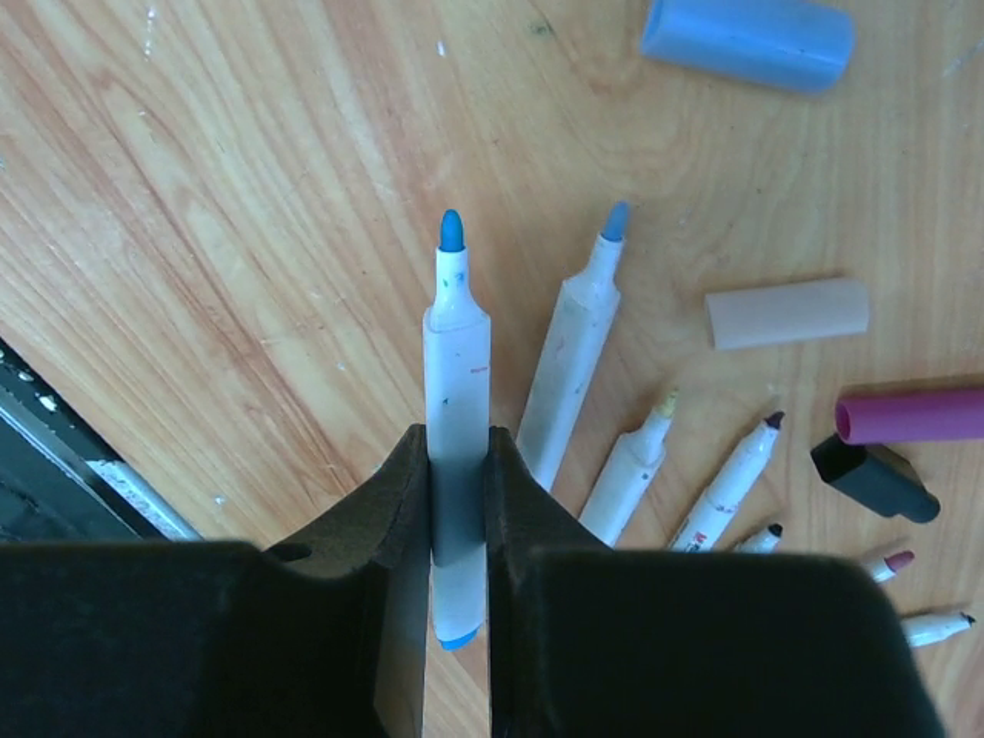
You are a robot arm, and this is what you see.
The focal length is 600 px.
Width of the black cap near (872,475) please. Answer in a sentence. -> Side to side, the width of the black cap near (872,475) is about 1.5 centimeters.
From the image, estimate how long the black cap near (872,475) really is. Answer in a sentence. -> From one end to the other, the black cap near (872,475) is roughly 3.5 centimeters.
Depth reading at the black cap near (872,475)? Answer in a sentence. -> The black cap near (872,475) appears at a camera distance of 14.4 centimeters.
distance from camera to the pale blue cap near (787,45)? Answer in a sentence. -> The pale blue cap near (787,45) is at a depth of 9.1 centimeters.
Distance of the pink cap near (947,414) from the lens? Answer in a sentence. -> Measured from the camera, the pink cap near (947,414) is 13.4 centimeters away.
